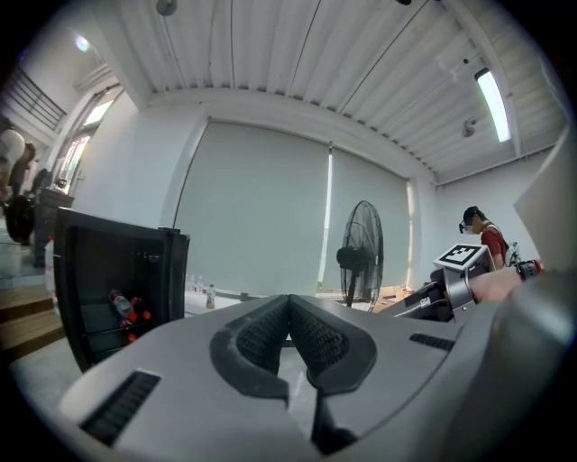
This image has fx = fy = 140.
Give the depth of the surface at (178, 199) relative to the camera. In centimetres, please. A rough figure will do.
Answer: 146 centimetres.
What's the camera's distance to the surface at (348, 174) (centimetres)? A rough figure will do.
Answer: 209 centimetres.
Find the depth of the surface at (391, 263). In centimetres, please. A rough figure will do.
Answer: 215 centimetres.
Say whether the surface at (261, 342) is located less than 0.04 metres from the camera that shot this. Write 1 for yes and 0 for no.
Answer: 0
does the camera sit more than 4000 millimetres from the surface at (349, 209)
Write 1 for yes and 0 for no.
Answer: 0
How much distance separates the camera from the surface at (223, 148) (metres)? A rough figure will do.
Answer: 1.69 metres.
